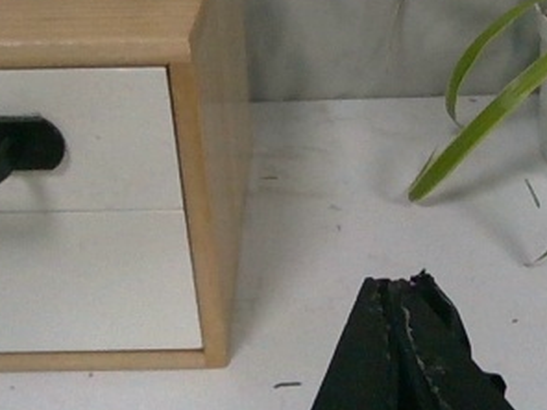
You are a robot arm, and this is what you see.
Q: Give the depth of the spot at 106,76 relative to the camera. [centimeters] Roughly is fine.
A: approx. 33 cm
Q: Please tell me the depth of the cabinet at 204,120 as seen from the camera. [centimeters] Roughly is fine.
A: approx. 35 cm
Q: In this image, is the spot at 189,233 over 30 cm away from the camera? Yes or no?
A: yes
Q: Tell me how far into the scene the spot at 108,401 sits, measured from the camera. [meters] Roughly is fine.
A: approx. 0.43 m
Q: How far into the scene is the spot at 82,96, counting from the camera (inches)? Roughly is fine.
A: approx. 13 in
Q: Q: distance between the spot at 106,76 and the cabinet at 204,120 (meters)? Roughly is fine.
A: approx. 0.05 m
